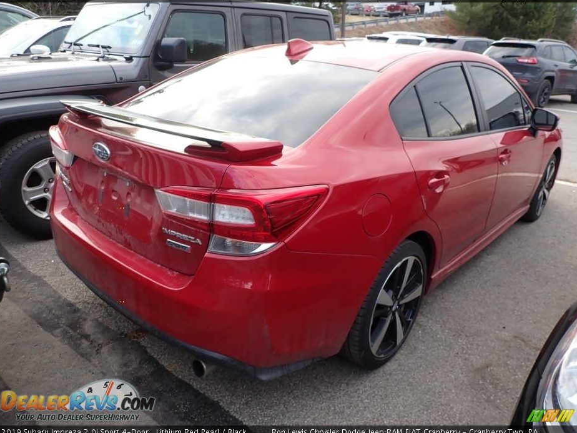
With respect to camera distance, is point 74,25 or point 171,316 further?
point 74,25

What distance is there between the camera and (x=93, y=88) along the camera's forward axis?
417 cm

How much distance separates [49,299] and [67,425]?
47.1 inches

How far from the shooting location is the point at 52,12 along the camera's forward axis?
19.1m

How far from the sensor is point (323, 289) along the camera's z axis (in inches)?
80.2

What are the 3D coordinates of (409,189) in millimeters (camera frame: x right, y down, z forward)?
(613, -136, 2409)

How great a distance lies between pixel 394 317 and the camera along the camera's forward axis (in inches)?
104

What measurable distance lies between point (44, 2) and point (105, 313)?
2003 centimetres

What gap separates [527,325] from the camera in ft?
10.2

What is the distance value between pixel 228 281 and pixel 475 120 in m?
2.17

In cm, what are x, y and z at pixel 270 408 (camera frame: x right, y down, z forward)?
(-9, 94, 235)

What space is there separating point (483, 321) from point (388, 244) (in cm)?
127

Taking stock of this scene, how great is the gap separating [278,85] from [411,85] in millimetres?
737

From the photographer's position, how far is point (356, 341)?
2.38 metres

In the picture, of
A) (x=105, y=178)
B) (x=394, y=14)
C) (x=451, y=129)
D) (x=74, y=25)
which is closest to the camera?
(x=105, y=178)

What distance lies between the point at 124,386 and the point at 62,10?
22.0 m

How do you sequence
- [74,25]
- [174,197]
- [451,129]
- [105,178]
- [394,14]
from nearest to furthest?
[174,197] → [105,178] → [451,129] → [74,25] → [394,14]

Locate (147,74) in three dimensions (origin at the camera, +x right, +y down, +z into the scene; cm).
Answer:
(-132, -132, 445)

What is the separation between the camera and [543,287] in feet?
11.9

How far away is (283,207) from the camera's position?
186 cm

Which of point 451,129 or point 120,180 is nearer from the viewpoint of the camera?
point 120,180

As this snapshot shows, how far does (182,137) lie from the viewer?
2.02m

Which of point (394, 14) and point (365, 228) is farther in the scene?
point (394, 14)
